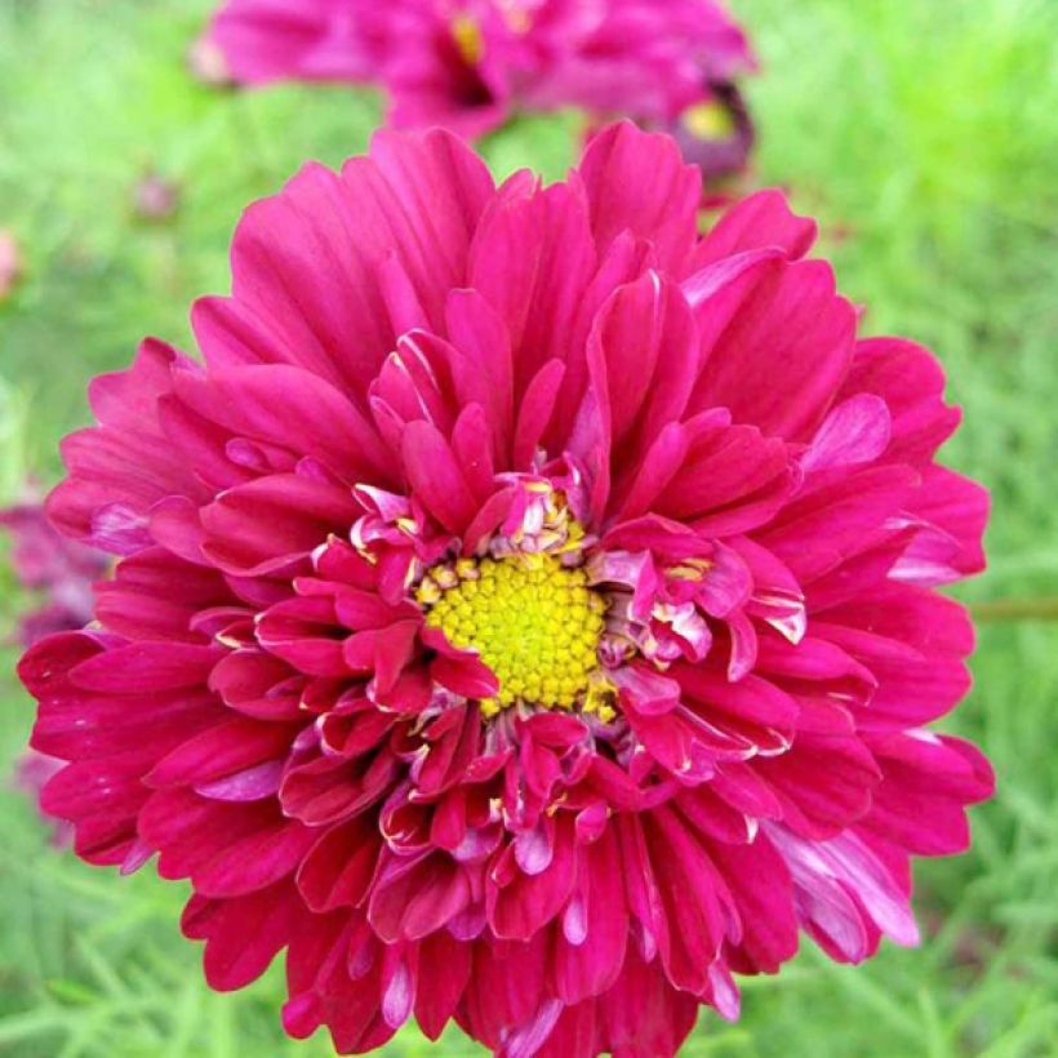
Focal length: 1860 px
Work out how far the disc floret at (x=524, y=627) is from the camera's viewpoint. Roughly 13.5 centimetres.
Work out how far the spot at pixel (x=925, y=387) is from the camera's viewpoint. Roughly 13.2 centimetres.
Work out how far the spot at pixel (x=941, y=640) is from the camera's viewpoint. Roughly 13.5 centimetres.
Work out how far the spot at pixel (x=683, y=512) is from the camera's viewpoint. Roughly 12.8 centimetres.
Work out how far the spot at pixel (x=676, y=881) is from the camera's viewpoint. Roughly 13.0 centimetres.
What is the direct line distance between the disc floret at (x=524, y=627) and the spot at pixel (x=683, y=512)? About 1.6 centimetres.
